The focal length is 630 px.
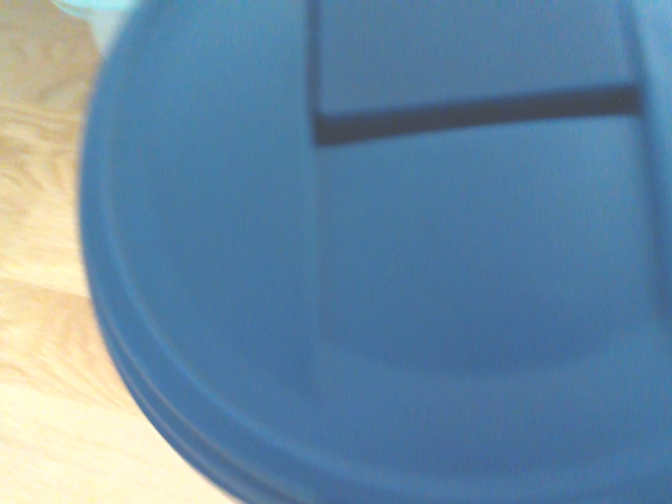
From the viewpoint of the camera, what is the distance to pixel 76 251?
0.334 metres

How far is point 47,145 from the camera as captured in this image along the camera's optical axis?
14.01 inches

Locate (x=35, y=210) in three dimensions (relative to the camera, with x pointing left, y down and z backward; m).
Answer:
(0.162, -0.019, -0.344)

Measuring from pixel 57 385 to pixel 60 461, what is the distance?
36 millimetres

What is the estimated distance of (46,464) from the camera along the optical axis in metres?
0.301

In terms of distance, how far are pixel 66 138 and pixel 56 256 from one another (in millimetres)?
69

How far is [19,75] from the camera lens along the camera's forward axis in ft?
1.223

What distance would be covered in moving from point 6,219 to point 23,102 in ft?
0.235

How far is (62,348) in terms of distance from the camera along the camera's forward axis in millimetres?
319

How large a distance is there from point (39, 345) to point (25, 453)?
5.1 cm

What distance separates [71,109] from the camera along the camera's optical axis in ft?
1.187

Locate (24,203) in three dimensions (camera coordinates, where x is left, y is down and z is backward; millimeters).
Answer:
(168, -23, -346)

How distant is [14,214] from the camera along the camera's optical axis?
34.4 centimetres

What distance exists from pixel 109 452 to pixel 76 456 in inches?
0.64

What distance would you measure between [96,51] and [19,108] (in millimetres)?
54

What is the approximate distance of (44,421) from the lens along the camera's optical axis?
0.308 m

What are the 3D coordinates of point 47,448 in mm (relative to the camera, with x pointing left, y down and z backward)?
(137, 96, -304)

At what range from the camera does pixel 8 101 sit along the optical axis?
1.205ft
